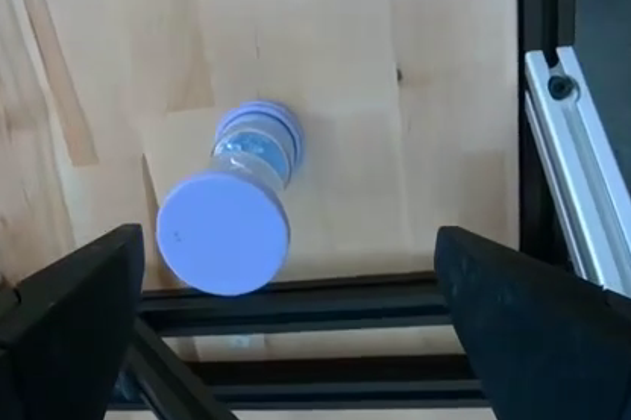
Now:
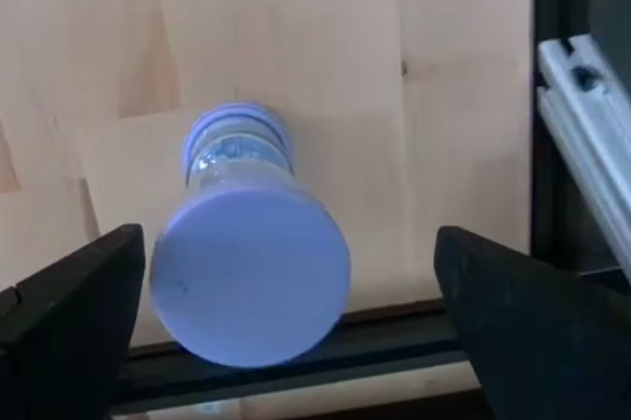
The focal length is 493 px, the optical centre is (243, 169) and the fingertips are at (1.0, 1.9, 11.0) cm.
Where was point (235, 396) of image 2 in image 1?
[258, 332]
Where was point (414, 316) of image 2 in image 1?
[410, 283]
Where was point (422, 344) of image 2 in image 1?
[417, 306]
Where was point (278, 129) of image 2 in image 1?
[289, 124]
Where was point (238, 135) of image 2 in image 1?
[251, 130]
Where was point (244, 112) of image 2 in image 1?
[262, 110]
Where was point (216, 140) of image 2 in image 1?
[234, 132]
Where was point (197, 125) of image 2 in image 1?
[226, 118]
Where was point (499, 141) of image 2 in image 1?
[489, 137]
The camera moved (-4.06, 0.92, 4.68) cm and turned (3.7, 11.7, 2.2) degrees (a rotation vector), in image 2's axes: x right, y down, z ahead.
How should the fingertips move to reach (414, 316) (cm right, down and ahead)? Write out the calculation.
Same point in image 1: (410, 283)
Lens distortion: small
Corrected for the turn = (410, 283) rotated by (-3.7, -11.7, -2.2) degrees = (310, 306)
Parallax in x = 310 - 414 = -104 px
Pixels from centre = 310 - 243 = 67 px
Depth = (focal length * move right - pixels from centre * move ahead) / parallax = (493 * (-4.06) - 67 * 4.68) / (-104) = (-2001.58 - 313.56) / (-104) = -2315.14 / (-104) = 22.3 cm
Right of the camera = (x - centre x) * depth / focal length = (414 - 243) * 22.3 / 493 = 7.7 cm
Down from the camera = (y - centre y) * depth / focal length = (316 - 169) * 22.3 / 493 = 6.6 cm
Offset = (right, down, depth) - fingertips = (7.7, 6.6, 22.3) - (1.0, 1.9, 11.0) = (6.7, 4.7, 11.3) cm
Between the fingers? no
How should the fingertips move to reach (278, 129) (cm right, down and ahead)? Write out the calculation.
Same point in image 1: (289, 124)
Lens distortion: small
Corrected for the turn = (289, 124) rotated by (-3.7, -11.7, -2.2) degrees = (187, 156)
Parallax in x = 187 - 278 = -91 px
Pixels from centre = 187 - 243 = -56 px
Depth = (focal length * move right - pixels from centre * move ahead) / parallax = (493 * (-4.06) - (-56) * 4.68) / (-91) = (-2001.58 - (-262.08)) / (-91) = -1739.5 / (-91) = 19.1 cm
Right of the camera = (x - centre x) * depth / focal length = (278 - 243) * 19.1 / 493 = 1.4 cm
Down from the camera = (y - centre y) * depth / focal length = (129 - 169) * 19.1 / 493 = -1.5 cm
Offset = (right, down, depth) - fingertips = (1.4, -1.5, 19.1) - (1.0, 1.9, 11.0) = (0.4, -3.4, 8.1) cm
Between the fingers? no
